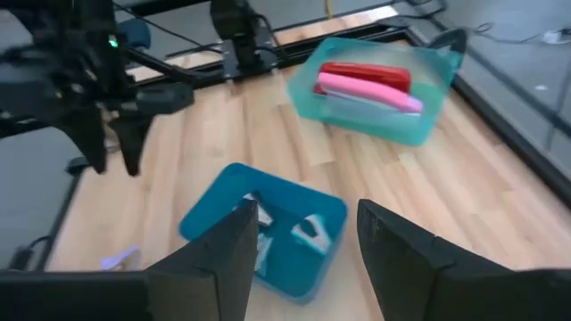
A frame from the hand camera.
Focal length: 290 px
| TCP line-up move for the pink stapler at x=365, y=85 | 12.3 cm to the right; 0.8 cm up |
